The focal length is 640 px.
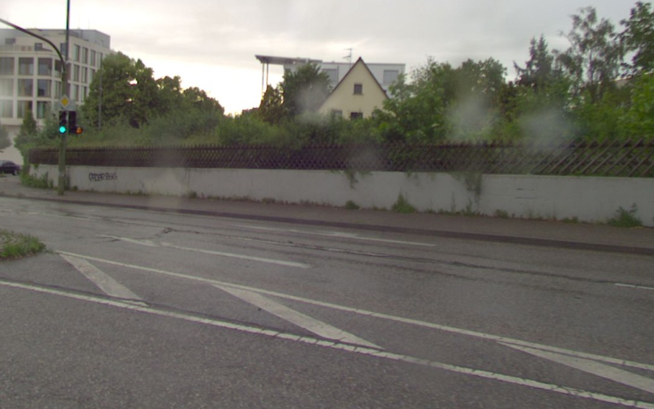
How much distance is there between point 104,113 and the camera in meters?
54.7

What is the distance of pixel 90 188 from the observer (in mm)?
23818

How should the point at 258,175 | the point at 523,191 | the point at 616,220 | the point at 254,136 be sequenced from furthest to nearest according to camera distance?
the point at 254,136 > the point at 258,175 > the point at 523,191 > the point at 616,220

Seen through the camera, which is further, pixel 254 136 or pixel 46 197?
pixel 46 197

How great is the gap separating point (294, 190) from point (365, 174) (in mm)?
2322

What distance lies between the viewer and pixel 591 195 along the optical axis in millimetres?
13661

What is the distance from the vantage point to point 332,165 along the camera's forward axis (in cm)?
1782

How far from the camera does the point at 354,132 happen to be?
1696 centimetres

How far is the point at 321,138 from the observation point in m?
18.1

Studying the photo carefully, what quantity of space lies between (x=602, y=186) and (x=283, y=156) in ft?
26.6

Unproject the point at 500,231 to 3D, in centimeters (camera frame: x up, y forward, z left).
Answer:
(-47, 1273, -322)

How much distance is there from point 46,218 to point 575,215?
474 inches

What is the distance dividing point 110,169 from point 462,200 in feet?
46.1

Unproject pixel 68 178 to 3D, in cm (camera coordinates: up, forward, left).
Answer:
(100, 2485, 1056)

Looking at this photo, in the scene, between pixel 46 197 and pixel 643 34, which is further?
pixel 643 34

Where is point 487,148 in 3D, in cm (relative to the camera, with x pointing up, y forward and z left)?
(124, 1480, -352)

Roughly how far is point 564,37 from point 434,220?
61006mm

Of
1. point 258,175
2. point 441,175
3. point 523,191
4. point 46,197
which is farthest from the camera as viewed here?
point 46,197

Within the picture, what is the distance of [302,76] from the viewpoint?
74731 millimetres

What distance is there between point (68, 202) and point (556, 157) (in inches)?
594

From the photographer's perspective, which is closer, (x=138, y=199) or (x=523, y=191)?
(x=523, y=191)

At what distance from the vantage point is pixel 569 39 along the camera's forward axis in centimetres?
6925

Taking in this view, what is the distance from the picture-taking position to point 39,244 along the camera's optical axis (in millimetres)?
9075
